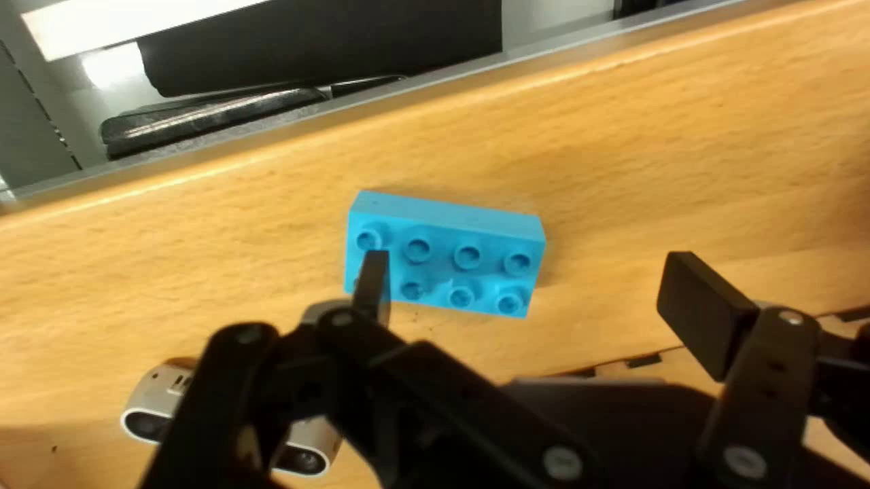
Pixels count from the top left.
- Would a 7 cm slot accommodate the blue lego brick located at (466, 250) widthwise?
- Yep
